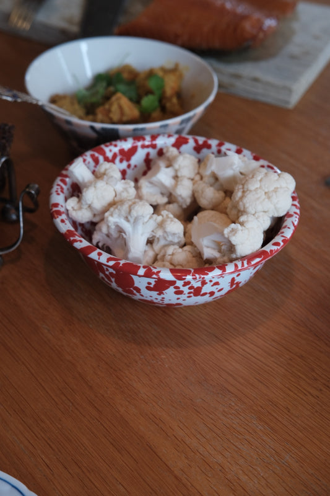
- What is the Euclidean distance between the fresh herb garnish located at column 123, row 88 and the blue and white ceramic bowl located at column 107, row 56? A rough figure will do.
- 7 cm.
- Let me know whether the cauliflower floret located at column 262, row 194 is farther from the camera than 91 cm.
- No.
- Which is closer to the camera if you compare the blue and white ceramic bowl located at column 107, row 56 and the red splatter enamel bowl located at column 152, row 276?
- The red splatter enamel bowl.
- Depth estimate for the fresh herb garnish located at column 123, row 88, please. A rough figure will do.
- 58 cm.
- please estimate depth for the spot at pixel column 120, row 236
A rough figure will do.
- 45 cm.
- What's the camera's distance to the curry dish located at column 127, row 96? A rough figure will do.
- 58 cm.
